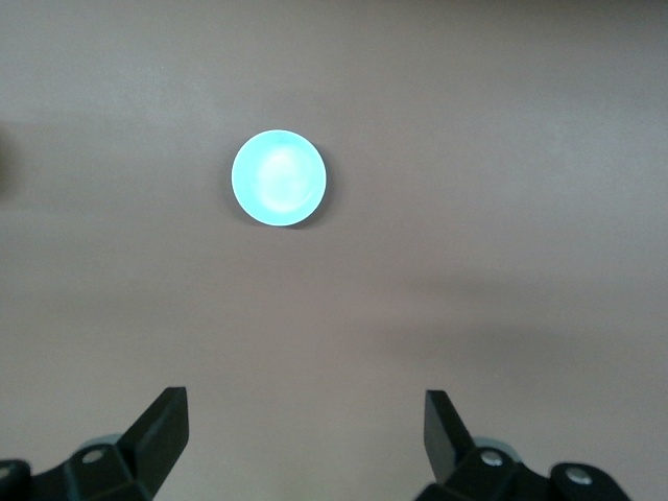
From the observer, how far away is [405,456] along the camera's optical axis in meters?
0.60

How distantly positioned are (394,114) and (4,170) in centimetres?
53.6

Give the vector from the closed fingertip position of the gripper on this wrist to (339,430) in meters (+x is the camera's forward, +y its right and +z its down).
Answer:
(0.431, 0.015, 0.204)

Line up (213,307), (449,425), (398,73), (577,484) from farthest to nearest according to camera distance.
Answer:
(213,307) → (398,73) → (449,425) → (577,484)

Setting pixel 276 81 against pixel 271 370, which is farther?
pixel 271 370

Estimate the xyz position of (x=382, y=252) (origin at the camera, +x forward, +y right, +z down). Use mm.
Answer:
(561, 64, 0)

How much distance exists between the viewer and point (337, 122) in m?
0.54

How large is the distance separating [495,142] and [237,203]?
35.8 cm

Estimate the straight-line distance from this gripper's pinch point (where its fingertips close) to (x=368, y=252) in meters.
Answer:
0.41

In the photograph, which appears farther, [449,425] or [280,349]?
[280,349]

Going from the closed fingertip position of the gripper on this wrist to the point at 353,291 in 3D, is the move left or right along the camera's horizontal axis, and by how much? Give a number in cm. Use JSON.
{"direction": "right", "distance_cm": 3.4}

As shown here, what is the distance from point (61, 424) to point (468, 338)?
24.24 inches

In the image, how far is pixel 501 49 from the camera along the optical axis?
1.714 ft

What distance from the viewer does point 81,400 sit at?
0.59 m

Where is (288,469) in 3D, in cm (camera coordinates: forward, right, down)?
(60.6, -7.3, 32.8)

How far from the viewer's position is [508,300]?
56.8cm

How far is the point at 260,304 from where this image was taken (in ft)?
1.88

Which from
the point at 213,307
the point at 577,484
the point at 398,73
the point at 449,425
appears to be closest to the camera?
the point at 577,484

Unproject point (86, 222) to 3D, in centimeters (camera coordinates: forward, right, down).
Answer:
(55.8, -34.9, -4.1)

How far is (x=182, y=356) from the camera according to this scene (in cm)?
58.2

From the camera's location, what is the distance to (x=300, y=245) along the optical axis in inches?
22.10

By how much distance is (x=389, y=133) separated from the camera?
0.54 metres

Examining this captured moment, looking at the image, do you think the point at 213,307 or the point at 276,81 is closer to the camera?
the point at 276,81

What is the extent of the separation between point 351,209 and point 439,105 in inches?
7.09

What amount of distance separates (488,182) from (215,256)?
390 millimetres

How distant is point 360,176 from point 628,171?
365 mm

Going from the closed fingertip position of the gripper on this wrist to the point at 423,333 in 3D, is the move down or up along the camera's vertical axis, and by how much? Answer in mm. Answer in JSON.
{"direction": "down", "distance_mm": 56}
